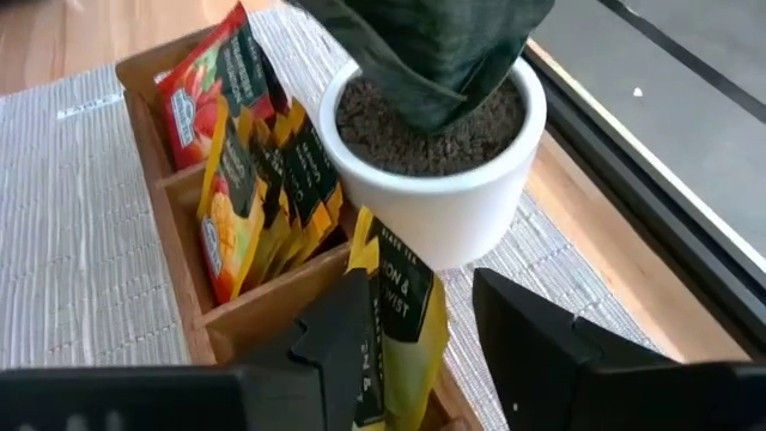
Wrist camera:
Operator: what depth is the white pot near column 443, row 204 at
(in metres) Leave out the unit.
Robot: 0.141
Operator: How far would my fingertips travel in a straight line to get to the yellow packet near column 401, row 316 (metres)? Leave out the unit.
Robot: 0.012
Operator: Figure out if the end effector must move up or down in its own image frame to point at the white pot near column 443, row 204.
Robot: up
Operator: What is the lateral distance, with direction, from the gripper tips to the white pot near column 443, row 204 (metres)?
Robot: 0.009 to the right
